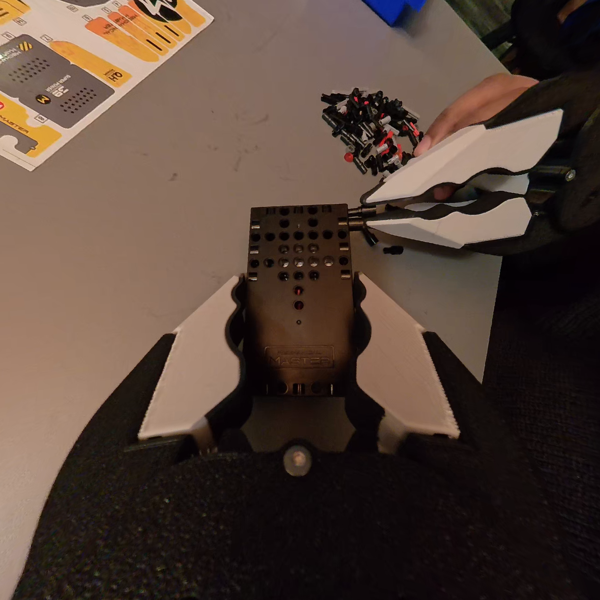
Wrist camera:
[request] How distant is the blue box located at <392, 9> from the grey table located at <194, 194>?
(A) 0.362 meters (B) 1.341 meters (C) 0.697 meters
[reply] A
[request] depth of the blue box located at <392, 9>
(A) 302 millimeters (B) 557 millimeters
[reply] A
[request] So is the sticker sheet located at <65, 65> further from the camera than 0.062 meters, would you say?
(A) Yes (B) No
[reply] A
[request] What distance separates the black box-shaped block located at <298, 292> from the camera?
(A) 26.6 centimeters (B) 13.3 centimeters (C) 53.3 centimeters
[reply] B
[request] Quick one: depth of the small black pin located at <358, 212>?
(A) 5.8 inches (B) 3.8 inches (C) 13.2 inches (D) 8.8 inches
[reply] A
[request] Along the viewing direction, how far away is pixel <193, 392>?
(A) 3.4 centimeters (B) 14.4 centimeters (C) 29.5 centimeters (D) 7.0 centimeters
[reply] D
